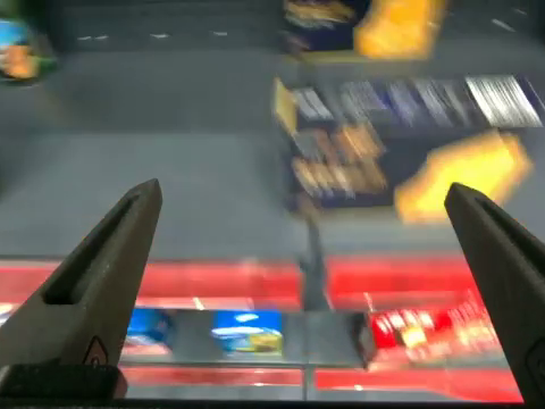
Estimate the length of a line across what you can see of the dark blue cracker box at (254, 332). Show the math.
True size ≈ 10.0 cm
Endpoints: (211, 332), (282, 332)
Size in the image = 282 - 211 = 71 px
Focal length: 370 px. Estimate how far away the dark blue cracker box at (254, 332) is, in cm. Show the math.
Distance from the camera = focal length · true size / size in the image = 370 · 10.0 / 71 = 52.1 cm
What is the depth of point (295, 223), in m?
0.294
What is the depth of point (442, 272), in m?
0.267
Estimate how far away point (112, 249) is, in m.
0.090
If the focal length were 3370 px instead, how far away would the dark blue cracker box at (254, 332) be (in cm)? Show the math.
Distance from the camera = focal length · true size / size in the image = 3370 · 10.0 / 71 = 474.6 cm
